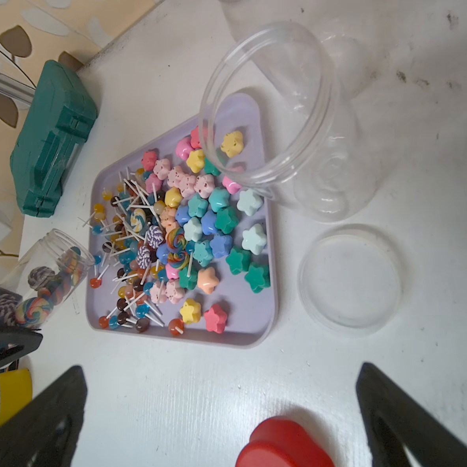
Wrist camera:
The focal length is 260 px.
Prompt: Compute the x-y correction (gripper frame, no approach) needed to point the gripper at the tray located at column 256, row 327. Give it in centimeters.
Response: right: 3.5 cm, down: 8.3 cm

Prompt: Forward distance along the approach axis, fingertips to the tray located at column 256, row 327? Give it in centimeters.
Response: about 10.8 cm

